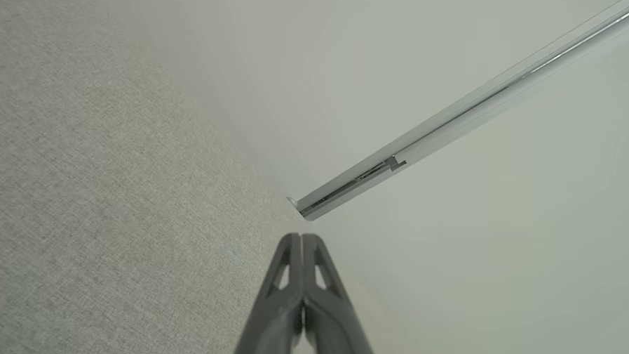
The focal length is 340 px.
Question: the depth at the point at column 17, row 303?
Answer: roughly 14.5 centimeters

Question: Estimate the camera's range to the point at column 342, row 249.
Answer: roughly 87.2 centimeters

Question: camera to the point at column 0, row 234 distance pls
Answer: roughly 15.5 centimeters

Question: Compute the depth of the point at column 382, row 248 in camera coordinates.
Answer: roughly 86.7 centimeters

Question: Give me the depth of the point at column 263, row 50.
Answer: roughly 69.2 centimeters

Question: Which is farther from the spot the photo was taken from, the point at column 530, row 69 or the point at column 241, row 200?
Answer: the point at column 530, row 69

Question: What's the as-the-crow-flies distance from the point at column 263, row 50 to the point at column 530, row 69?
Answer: roughly 51.8 centimeters

